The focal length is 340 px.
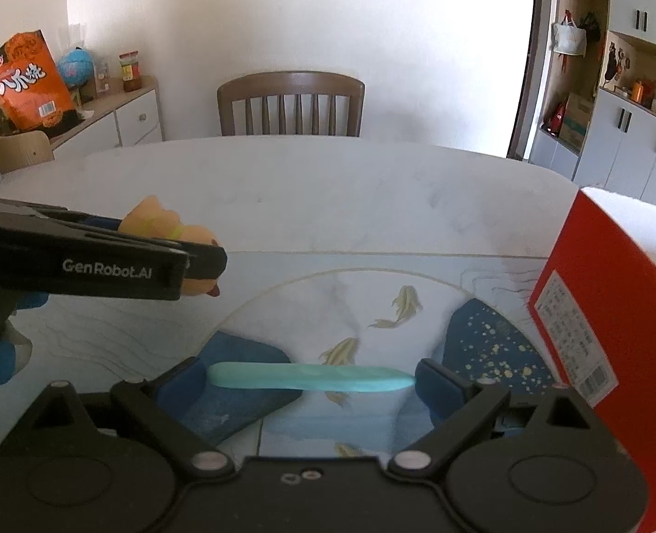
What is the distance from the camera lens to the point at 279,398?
7.18 inches

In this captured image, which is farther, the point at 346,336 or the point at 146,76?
the point at 146,76

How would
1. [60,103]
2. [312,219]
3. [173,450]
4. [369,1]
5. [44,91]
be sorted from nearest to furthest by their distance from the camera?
[173,450]
[312,219]
[44,91]
[60,103]
[369,1]

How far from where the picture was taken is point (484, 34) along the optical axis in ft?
2.925

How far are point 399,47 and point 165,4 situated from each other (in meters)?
0.777

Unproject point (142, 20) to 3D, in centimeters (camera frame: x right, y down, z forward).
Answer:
(-59.6, -83.0, 80.0)

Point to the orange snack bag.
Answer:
[26, 81]

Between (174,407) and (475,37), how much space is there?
1.279 metres

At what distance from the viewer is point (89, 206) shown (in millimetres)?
345

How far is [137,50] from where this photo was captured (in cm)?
86.7

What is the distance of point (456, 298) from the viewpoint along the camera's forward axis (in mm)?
254

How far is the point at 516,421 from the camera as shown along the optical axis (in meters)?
0.077

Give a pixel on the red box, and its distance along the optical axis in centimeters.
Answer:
[597,335], 16.4 centimeters

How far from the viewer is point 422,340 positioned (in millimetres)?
221

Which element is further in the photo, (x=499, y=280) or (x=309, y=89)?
(x=309, y=89)

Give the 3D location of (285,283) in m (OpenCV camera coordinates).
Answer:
(-0.032, 0.012, 0.257)

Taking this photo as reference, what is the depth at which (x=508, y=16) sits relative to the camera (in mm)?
834

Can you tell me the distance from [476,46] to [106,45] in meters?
1.274

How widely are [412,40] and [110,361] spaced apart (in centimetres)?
116.9
